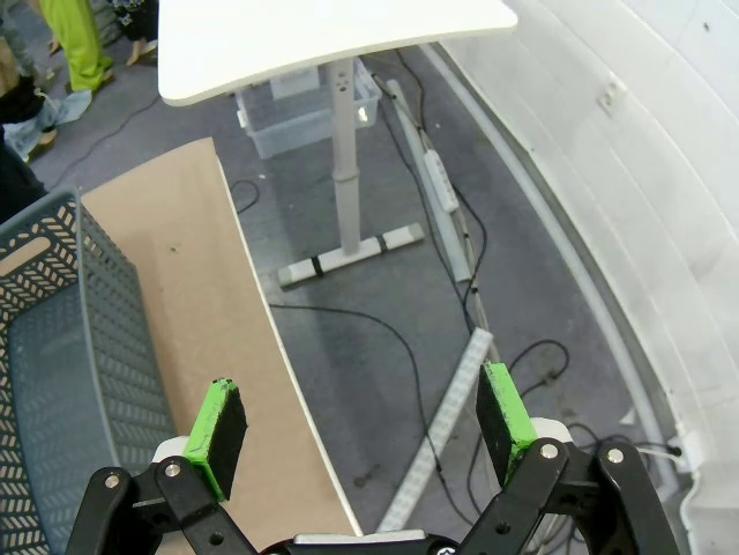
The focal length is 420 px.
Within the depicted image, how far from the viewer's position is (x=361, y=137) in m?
1.589

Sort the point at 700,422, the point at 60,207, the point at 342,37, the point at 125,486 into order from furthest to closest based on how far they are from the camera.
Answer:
the point at 700,422
the point at 342,37
the point at 60,207
the point at 125,486

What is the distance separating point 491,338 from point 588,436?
45.5 centimetres

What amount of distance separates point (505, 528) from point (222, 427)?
8.1 centimetres

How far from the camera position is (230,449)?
0.381 feet

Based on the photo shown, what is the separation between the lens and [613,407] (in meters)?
1.178

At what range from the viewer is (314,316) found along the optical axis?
4.328 feet

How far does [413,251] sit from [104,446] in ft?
3.870

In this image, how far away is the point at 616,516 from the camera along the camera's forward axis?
0.244ft

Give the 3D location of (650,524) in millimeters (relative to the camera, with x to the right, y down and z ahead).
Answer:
(60, 50, 65)

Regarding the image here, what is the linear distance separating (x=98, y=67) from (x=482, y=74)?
190.0 cm

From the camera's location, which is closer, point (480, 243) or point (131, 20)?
point (480, 243)

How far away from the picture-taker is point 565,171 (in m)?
1.304

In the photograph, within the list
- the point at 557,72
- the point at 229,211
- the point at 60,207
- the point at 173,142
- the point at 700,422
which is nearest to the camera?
the point at 60,207

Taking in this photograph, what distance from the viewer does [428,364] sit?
1.256 meters

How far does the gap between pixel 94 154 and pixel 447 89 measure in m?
1.645

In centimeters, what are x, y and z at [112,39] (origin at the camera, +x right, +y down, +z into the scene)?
(-153.0, -149.2, 185.5)

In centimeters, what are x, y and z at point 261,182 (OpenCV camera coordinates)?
(-40.1, -40.3, 150.9)

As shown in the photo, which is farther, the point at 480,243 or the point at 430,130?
the point at 430,130

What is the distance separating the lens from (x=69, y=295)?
38.1 cm

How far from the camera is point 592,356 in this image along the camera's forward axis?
1.247 metres

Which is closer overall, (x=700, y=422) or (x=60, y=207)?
(x=60, y=207)

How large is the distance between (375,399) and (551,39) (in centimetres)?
124.2
